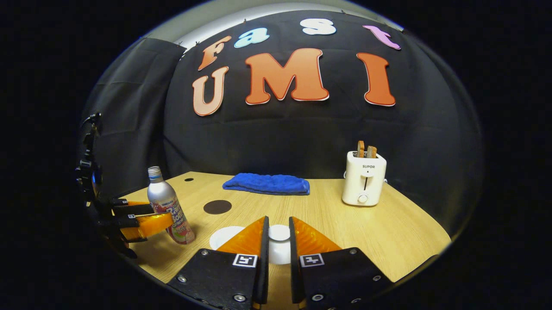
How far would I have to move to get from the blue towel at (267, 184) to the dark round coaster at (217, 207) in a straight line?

I get 22.9 cm.

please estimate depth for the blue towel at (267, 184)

Around 55.6 cm.

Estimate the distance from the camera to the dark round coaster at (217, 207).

Maybe 41.0 cm.

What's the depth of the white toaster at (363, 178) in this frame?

Around 32.2 cm.

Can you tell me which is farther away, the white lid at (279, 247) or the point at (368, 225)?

The point at (368, 225) is more distant.

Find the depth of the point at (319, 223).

Its depth is about 31.0 cm.

